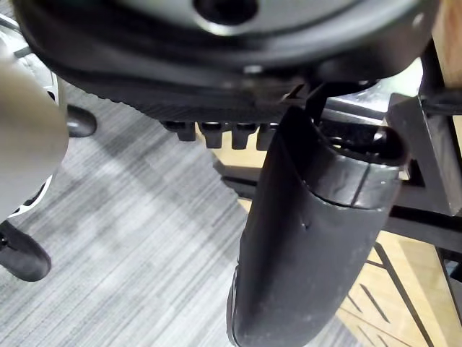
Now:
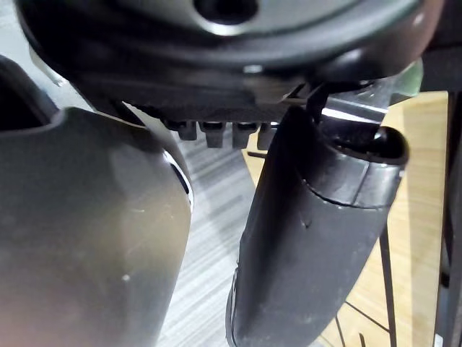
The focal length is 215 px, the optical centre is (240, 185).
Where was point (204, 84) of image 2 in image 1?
on the gripper
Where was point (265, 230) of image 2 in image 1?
on the gripper
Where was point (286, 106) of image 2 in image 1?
on the gripper
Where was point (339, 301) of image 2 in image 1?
on the gripper
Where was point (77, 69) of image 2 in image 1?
on the gripper
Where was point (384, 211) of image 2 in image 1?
on the gripper
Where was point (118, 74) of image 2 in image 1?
on the gripper
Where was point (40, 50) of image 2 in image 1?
on the gripper
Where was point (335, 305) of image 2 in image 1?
on the gripper
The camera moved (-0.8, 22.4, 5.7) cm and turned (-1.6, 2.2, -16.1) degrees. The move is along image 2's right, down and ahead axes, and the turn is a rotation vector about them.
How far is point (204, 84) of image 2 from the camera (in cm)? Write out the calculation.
Match in image 1: it moves with the camera, so can't triangulate
Depth ≈ 4.8 cm
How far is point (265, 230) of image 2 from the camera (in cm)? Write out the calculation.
Match in image 1: it moves with the camera, so can't triangulate
Depth ≈ 6.2 cm
